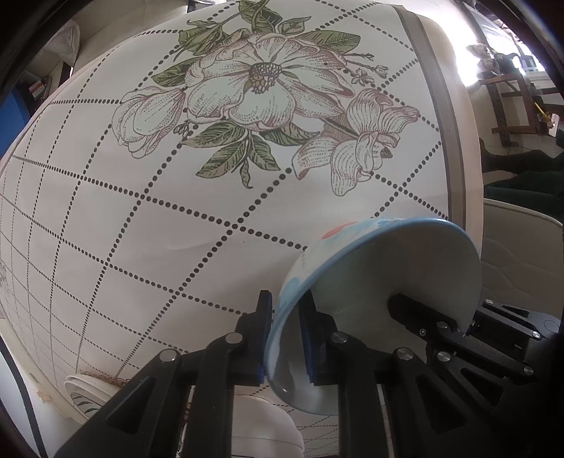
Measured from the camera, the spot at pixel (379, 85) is 10.3 centimetres away.
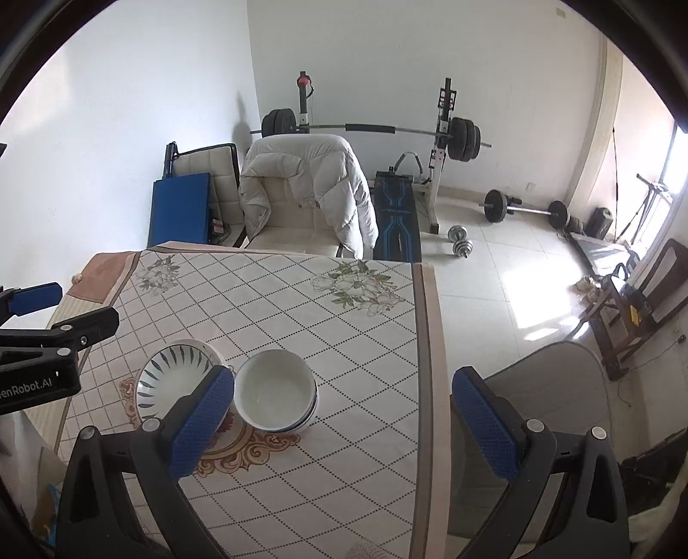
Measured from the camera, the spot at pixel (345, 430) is 37.4 centimetres away.
